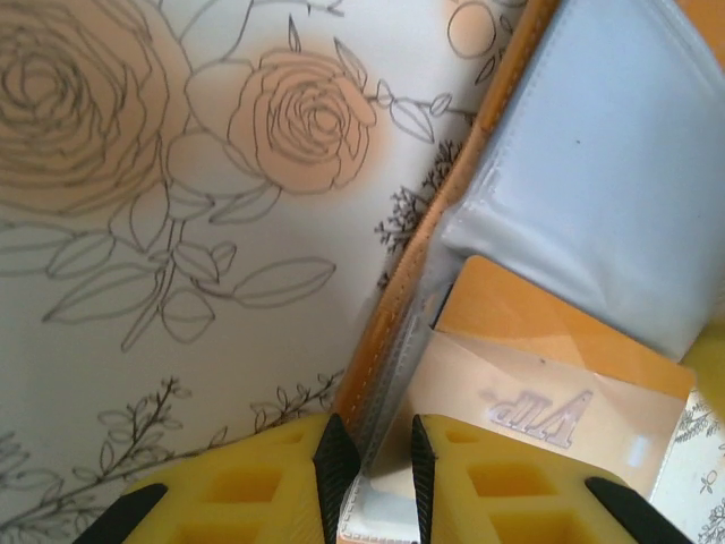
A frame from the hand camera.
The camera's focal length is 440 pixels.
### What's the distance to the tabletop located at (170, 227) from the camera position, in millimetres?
Roughly 77 millimetres.

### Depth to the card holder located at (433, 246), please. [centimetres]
Roughly 9.8 centimetres.

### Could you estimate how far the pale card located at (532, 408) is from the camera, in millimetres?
Roughly 106 millimetres.

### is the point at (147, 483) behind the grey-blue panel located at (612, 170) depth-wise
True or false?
False.

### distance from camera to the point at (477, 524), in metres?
Roughly 0.055 metres.

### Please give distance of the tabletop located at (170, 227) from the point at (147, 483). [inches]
Roughly 1.6 inches.

